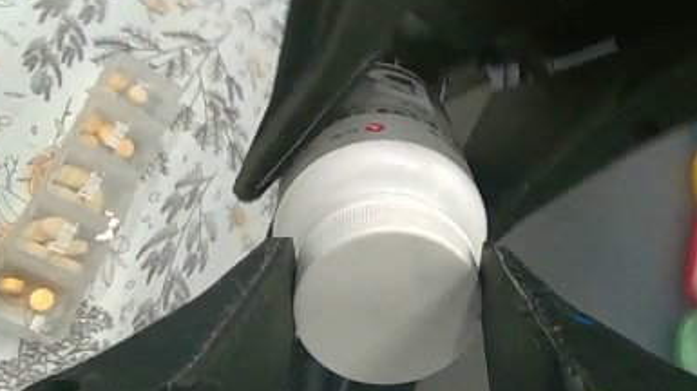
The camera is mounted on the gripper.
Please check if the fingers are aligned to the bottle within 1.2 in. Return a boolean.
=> true
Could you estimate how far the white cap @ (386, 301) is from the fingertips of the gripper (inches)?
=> 0.4 in
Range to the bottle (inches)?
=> 5.5 in
